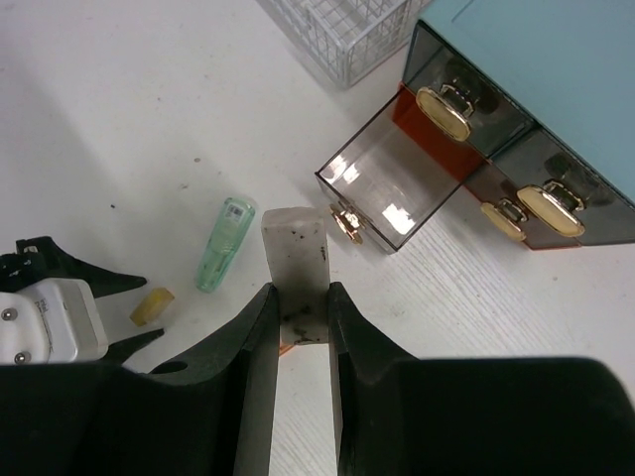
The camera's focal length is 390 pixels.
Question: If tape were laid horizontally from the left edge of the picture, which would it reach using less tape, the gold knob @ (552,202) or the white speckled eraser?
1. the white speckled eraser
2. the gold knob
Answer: 1. the white speckled eraser

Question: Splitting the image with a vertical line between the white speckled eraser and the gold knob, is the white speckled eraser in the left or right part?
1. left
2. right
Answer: 1. left

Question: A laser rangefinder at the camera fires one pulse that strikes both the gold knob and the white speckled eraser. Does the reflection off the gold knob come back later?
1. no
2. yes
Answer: 2. yes

